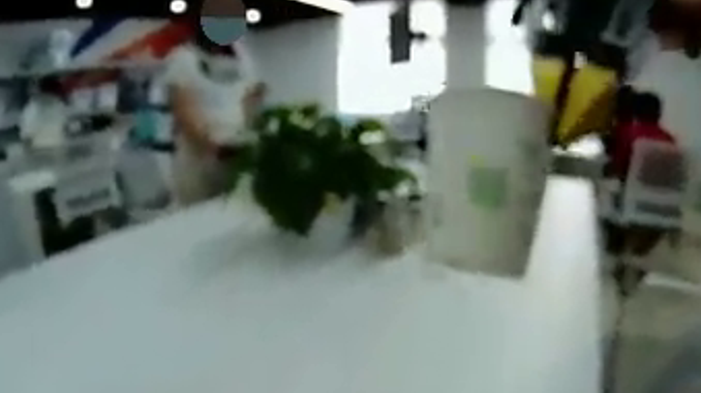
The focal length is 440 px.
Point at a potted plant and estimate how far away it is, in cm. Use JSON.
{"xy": [311, 166], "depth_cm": 78.4}
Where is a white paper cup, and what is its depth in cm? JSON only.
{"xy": [491, 156], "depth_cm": 18.3}
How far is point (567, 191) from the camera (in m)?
1.562
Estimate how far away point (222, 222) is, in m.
1.174
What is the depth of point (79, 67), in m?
3.996
